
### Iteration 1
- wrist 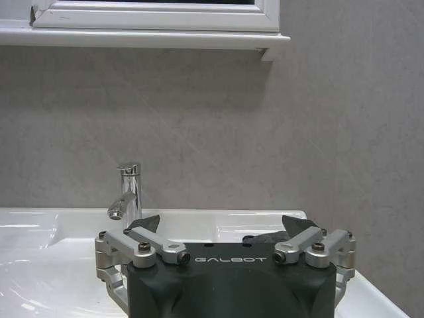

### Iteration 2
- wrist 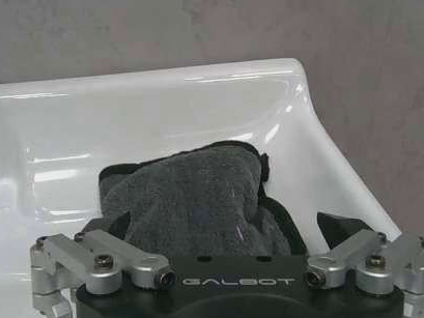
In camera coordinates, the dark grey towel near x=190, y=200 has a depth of 22 cm.
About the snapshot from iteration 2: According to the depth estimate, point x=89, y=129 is 30 cm from the camera.
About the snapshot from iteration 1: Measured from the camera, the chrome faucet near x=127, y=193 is 54 cm away.
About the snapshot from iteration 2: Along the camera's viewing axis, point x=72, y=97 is 30 cm out.
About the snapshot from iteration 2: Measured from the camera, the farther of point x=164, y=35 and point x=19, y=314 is point x=164, y=35.
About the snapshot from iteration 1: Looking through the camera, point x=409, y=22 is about 62 cm away.
